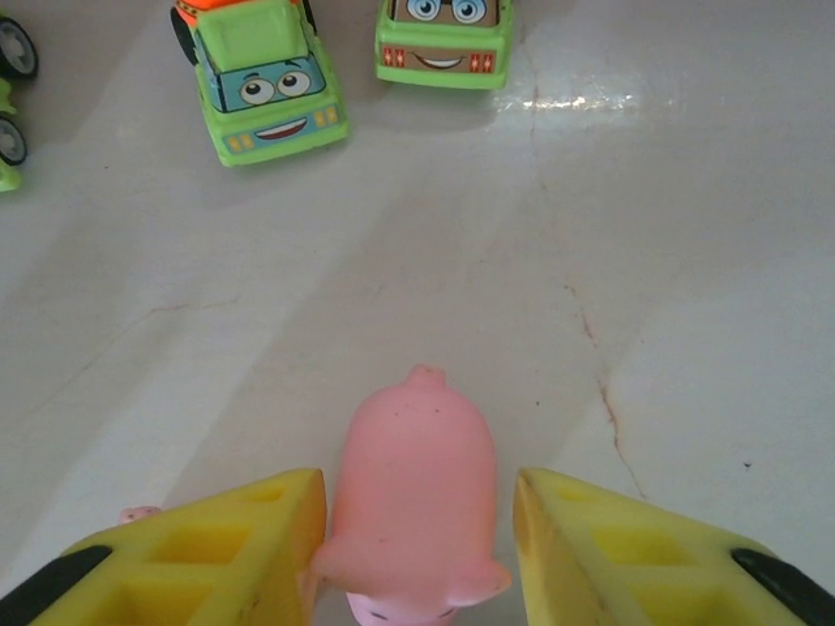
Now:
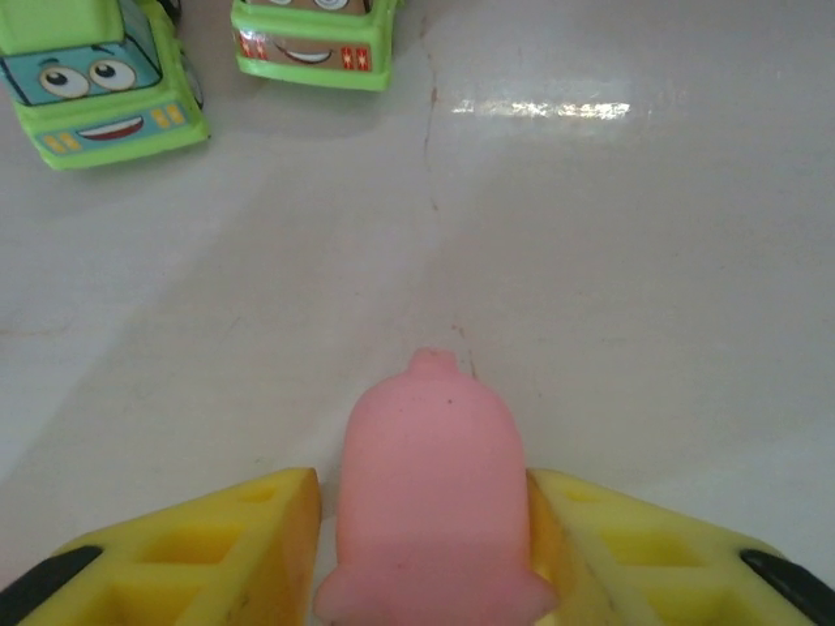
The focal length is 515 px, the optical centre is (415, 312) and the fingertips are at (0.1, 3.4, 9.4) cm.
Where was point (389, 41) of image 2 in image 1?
[508, 47]
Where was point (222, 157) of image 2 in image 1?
[359, 151]
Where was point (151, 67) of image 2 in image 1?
[321, 76]
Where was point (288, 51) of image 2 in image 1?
[425, 59]
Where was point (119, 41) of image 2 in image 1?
[305, 56]
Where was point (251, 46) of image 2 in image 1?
[392, 56]
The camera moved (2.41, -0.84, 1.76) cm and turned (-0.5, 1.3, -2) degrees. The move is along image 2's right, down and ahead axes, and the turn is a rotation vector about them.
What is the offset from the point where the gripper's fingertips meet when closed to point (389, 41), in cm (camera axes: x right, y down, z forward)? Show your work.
In image 1: (508, 47)
Lens distortion: small
Without the rotation = (508, 47) rotated by (0.5, -1.3, 2) degrees = (506, 46)
Parallax in x = 506 - 389 = 117 px
Pixels from centre = 506 - 415 = 91 px
Depth = (focal length * move right - pixels from centre * move ahead) / parallax = (515 * 2.41 - 91 * 1.76) / 117 = (1241.15 - 160.16) / 117 = 1080.99 / 117 = 9.2 cm
Right of the camera = (x - centre x) * depth / focal length = (389 - 415) * 9.2 / 515 = -0.5 cm
Down from the camera = (y - centre y) * depth / focal length = (41 - 312) * 9.2 / 515 = -4.8 cm
From the fingertips = (right, down, depth) - fingertips = (-0.5, -4.8, 9.2) - (0.1, 3.4, 9.4) = (-0.6, -8.2, -0.2) cm
Would closing now pinch that exact spot? no
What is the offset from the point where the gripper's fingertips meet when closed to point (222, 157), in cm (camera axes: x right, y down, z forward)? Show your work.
In image 1: (359, 151)
Lens distortion: small
Without the rotation = (359, 151) rotated by (0.5, -1.3, 2) degrees = (353, 144)
Parallax in x = 353 - 222 = 131 px
Pixels from centre = 353 - 415 = -62 px
Depth = (focal length * move right - pixels from centre * move ahead) / parallax = (515 * 2.41 - (-62) * 1.76) / 131 = (1241.15 - (-109.12)) / 131 = 1350.27 / 131 = 10.3 cm
Right of the camera = (x - centre x) * depth / focal length = (222 - 415) * 10.3 / 515 = -3.9 cm
Down from the camera = (y - centre y) * depth / focal length = (157 - 312) * 10.3 / 515 = -3.1 cm
From the fingertips = (right, down, depth) - fingertips = (-3.9, -3.1, 10.3) - (0.1, 3.4, 9.4) = (-4.0, -6.5, 0.9) cm
Would closing now pinch that exact spot? no
